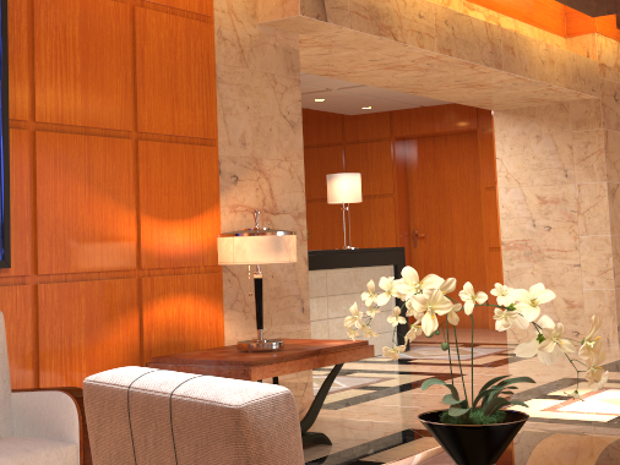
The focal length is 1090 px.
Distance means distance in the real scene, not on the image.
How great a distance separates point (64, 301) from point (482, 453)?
10.0 ft

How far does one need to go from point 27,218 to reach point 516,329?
27.7 ft

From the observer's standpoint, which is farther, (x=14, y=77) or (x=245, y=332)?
(x=245, y=332)

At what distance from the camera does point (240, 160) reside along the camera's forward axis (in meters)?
7.19

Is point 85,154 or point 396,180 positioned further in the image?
point 396,180

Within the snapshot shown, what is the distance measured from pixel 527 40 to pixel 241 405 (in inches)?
372

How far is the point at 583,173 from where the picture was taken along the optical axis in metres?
12.5

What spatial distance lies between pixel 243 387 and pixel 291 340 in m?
5.13

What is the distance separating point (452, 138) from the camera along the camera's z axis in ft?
49.9

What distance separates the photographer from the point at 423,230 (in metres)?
15.5

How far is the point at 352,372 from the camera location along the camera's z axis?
1036cm

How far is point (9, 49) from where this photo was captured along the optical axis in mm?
5469

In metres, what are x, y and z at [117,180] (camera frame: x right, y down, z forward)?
(-1.10, -0.29, 6.12)

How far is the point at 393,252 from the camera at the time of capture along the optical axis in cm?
1203

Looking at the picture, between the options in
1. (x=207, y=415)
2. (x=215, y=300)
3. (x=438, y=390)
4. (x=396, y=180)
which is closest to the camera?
(x=207, y=415)

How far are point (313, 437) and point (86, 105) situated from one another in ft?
7.65

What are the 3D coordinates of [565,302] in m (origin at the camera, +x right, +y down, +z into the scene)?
(2.90, 0.79, 12.65)

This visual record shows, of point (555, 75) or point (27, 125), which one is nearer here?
point (27, 125)

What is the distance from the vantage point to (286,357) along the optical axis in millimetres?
5968

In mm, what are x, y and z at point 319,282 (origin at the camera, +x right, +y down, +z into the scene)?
(87, 486, 10887)

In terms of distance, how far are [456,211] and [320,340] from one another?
8703 mm

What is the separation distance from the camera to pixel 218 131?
700 cm

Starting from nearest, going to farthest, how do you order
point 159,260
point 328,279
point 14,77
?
point 14,77 → point 159,260 → point 328,279
